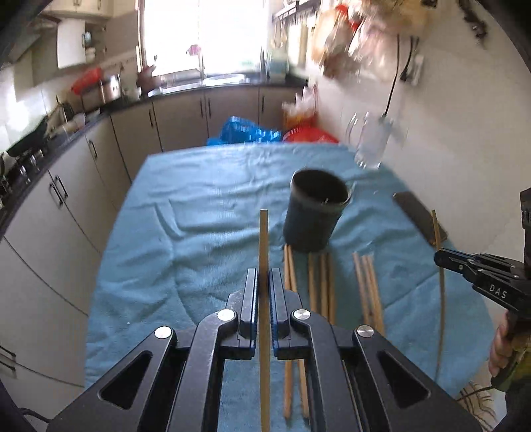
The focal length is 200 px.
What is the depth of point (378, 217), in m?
0.371
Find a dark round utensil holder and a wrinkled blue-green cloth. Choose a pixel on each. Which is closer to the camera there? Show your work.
Dark round utensil holder: at (308, 216), depth ≈ 25.5 cm
Wrinkled blue-green cloth: at (183, 245), depth ≈ 30.3 cm
Compare the depths: 25.5 < 30.3
Closer: dark round utensil holder
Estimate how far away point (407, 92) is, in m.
0.468
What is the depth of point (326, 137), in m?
0.934
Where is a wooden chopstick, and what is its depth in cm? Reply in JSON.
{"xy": [264, 329], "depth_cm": 11.7}
